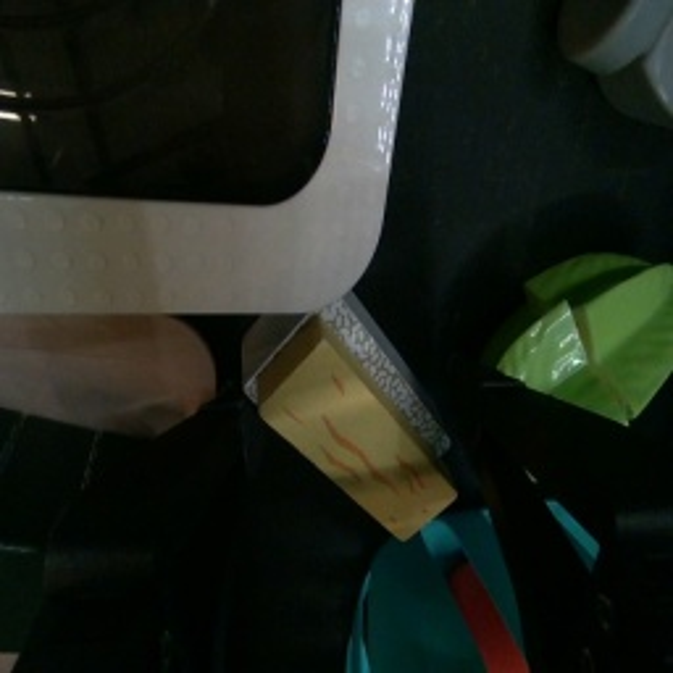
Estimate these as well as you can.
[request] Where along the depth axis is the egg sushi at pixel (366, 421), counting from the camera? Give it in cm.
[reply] It's roughly 12.1 centimeters from the lens.
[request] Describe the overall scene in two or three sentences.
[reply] Several objects sit on a dark surface in dim light. A pale, rounded-corner frame around a dark glossy panel fills the upper left, with a yellow block marked with reddish streaks just below its corner. A green leaf-like object lies on the right, and a teal item with a red strip is at the bottom.
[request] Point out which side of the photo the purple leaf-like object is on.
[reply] Right side, but it's green, not purple.
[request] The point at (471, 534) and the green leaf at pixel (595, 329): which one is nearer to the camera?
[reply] The closer one is the green leaf at pixel (595, 329).
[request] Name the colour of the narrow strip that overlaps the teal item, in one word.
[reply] Red
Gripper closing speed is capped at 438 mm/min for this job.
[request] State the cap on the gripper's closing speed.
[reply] 438 mm/min
